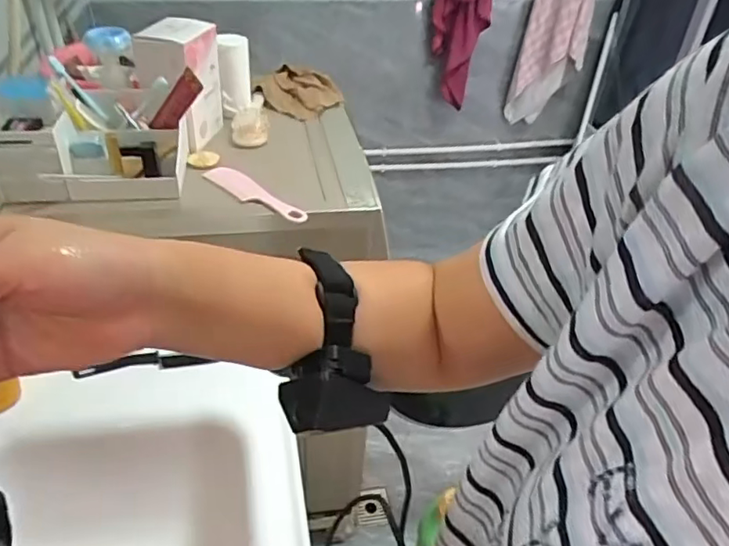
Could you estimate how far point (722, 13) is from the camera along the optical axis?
181.7cm

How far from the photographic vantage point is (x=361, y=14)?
1.772 meters

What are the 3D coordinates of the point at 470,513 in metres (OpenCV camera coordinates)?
(0.057, 0.129, 0.312)

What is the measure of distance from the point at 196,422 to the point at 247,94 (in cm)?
64.5

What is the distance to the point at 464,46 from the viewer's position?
2.041 metres

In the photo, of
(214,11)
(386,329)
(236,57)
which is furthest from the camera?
(214,11)

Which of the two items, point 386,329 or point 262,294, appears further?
point 386,329

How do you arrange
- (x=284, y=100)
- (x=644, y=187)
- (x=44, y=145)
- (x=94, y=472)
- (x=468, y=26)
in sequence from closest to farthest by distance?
1. (x=644, y=187)
2. (x=94, y=472)
3. (x=44, y=145)
4. (x=284, y=100)
5. (x=468, y=26)

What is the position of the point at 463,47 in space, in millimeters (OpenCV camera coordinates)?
(345, -789, 2033)

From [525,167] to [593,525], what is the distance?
2.461m

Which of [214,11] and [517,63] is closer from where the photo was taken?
[214,11]

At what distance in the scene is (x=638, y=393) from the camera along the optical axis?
0.731 feet

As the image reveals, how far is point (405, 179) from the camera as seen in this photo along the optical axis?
7.771 ft

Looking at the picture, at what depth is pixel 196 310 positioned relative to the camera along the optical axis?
0.284 meters

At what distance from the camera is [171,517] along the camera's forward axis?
2.349ft

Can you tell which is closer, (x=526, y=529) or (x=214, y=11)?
(x=526, y=529)

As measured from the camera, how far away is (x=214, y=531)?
2.396 feet

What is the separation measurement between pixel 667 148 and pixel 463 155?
2.235m

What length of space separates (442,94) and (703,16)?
83.1 centimetres

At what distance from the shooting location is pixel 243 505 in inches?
29.19

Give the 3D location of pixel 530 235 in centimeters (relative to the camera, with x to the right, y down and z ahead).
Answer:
(8.4, -1.9, 29.9)

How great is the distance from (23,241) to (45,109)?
689 mm

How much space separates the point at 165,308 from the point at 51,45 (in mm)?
1361
